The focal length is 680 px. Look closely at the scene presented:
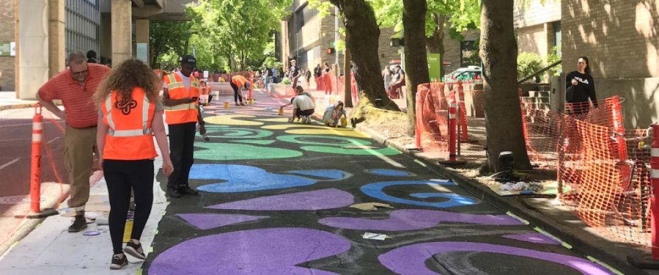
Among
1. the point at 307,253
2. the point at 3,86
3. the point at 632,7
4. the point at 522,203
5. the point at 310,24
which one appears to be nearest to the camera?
the point at 307,253

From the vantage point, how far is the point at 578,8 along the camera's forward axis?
1759 centimetres

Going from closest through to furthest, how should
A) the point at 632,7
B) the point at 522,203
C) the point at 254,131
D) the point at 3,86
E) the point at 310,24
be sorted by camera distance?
the point at 522,203 → the point at 632,7 → the point at 254,131 → the point at 3,86 → the point at 310,24

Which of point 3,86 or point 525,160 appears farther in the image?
point 3,86

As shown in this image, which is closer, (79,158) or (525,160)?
(79,158)

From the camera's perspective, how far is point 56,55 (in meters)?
32.8

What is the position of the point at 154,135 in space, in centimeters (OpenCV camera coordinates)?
(-149, -2, 577)

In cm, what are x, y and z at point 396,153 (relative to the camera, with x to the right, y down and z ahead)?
(145, 34, 1467)

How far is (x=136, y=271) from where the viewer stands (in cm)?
567

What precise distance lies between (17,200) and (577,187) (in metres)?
7.28

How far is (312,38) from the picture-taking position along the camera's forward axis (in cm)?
6178

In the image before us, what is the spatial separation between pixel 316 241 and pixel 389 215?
1.61m

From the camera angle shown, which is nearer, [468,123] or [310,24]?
[468,123]

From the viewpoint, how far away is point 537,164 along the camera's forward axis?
1152 centimetres

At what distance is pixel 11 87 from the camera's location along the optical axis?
47.0 metres

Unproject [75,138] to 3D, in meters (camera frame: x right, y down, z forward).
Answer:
(-2.61, 0.01, 6.94)

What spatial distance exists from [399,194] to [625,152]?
309cm

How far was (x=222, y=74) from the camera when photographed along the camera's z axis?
223 feet

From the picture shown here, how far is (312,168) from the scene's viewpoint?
11.8 meters

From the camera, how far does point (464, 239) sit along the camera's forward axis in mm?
7020

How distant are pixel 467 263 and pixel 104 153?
329 cm

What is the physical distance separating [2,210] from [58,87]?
2.21m

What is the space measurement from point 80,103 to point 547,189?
242 inches
